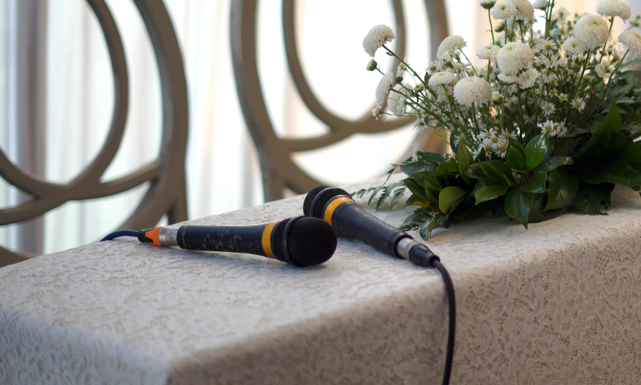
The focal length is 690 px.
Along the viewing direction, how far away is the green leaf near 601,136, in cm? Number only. 89.5
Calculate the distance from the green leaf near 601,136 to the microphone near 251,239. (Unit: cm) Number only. 47.7
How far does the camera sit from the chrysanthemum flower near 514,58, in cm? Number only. 83.7
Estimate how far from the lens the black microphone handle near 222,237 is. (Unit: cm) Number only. 78.0
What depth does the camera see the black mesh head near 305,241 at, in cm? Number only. 71.1
